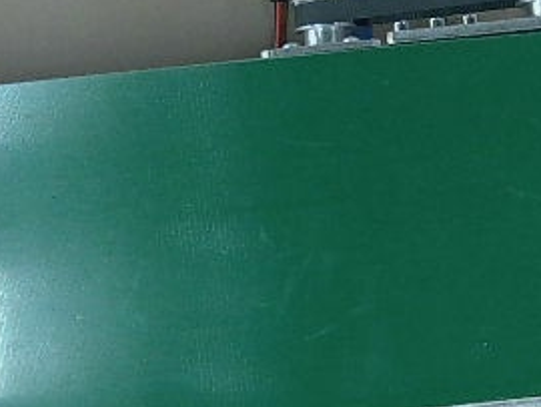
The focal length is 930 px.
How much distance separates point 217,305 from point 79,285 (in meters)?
0.056

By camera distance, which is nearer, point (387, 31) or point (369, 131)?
point (369, 131)

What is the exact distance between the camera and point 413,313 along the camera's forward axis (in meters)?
0.377

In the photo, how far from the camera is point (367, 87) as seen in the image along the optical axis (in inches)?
14.74

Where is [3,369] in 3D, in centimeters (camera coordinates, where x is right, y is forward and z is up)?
(-10.6, 39.7, -6.7)

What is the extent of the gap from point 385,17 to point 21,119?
6.06 inches

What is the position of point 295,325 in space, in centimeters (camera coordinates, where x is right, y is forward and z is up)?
(1.0, 38.3, -5.0)

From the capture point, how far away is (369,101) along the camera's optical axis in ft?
1.230

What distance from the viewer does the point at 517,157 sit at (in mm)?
369

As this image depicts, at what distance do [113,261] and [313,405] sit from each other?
0.329 ft

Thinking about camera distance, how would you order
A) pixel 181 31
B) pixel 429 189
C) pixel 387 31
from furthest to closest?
pixel 181 31
pixel 387 31
pixel 429 189

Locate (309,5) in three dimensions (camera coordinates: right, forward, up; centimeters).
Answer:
(1.7, 39.8, 8.5)

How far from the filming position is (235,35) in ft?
1.468

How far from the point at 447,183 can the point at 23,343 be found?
0.184 meters

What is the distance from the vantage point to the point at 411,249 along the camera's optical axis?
377mm

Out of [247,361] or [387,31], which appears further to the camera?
[387,31]

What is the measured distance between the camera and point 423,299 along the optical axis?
1.237ft

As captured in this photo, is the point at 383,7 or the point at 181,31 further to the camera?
the point at 181,31

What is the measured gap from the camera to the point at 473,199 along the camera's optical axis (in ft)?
1.223

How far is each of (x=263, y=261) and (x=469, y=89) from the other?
110 mm

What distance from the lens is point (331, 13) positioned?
1.296 feet

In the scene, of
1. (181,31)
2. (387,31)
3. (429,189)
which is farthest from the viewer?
(181,31)

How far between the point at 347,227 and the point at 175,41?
0.136 meters
